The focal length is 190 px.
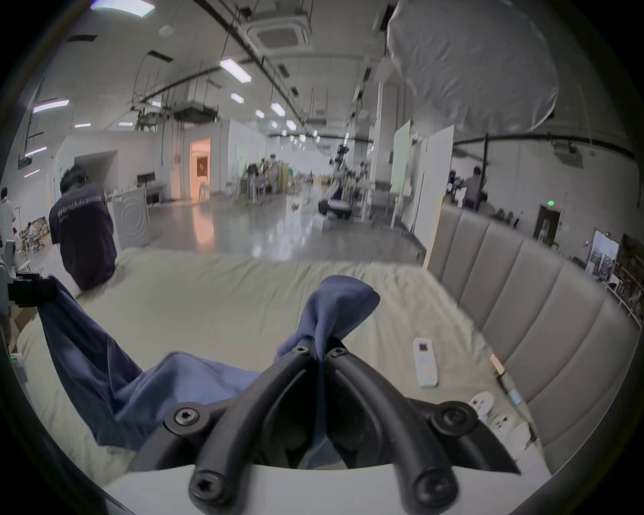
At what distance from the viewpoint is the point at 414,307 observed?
0.590m

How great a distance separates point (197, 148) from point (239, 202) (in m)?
3.242

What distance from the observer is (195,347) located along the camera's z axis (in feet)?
1.283

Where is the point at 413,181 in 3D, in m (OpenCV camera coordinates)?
(1.657, -1.391, 3.047)

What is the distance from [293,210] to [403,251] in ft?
8.883

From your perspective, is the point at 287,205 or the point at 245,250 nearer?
the point at 245,250

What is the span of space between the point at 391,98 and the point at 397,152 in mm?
2853

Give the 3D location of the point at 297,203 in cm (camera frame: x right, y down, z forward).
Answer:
(-65.2, -142.8, 483.5)

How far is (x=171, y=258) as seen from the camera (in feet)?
2.671

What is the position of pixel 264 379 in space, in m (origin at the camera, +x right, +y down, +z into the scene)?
(-0.025, 0.052, 0.068)

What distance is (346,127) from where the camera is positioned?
5.776 meters

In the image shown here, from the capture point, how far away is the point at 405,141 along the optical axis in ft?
10.013

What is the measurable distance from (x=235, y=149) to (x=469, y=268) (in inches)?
293.55

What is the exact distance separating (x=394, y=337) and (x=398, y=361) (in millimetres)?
83

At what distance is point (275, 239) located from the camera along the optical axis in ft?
8.482

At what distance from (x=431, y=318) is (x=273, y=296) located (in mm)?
535

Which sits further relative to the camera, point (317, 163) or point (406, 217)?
point (317, 163)

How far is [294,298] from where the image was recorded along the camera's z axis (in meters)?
0.624

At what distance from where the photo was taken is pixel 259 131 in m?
5.645

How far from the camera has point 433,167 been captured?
2198 mm

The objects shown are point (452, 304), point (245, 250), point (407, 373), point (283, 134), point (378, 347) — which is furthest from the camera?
point (283, 134)

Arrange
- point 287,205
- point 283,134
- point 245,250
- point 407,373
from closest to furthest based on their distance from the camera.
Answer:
1. point 407,373
2. point 245,250
3. point 287,205
4. point 283,134

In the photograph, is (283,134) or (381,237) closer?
(381,237)
